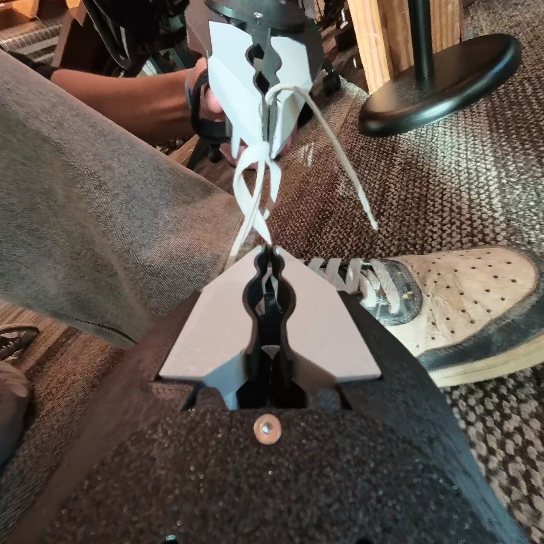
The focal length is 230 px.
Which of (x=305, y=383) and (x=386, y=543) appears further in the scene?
(x=305, y=383)

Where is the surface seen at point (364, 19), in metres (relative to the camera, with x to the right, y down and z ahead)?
(0.202, -0.550, 0.497)

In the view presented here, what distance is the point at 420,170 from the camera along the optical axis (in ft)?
1.027

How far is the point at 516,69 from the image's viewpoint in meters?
0.341

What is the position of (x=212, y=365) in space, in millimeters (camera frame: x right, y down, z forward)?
(-17, 27, 67)

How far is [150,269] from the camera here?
13.2 cm

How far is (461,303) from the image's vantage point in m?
0.135

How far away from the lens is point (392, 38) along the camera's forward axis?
19.93 inches

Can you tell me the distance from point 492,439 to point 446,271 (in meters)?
0.099

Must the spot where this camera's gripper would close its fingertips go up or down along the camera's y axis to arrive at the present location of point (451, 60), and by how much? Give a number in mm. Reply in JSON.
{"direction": "up", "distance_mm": 359}

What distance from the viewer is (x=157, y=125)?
0.877 feet

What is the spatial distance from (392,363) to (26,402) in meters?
0.694

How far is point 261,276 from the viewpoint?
0.128 metres

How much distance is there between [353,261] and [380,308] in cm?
4.4

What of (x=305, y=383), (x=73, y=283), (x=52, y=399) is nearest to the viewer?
(x=305, y=383)

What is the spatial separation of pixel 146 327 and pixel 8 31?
6.714 meters

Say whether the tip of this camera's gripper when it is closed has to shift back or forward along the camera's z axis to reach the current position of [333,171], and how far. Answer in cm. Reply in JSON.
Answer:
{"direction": "forward", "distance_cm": 29.2}

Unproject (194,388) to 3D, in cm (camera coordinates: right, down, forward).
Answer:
(-2.1, 3.1, 6.2)

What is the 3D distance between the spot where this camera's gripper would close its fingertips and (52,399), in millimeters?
600

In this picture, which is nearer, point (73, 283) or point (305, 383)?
point (305, 383)

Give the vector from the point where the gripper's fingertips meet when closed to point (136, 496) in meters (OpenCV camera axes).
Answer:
(-0.023, 0.055, -0.111)

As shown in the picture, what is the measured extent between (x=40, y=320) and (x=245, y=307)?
127.8 cm

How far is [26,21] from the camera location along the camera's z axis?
3.817 metres

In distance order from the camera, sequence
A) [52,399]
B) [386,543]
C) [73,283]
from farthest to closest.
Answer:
[52,399]
[73,283]
[386,543]

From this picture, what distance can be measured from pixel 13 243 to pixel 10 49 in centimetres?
651.5

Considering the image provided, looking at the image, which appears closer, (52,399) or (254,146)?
(254,146)

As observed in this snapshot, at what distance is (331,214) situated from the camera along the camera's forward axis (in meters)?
0.358
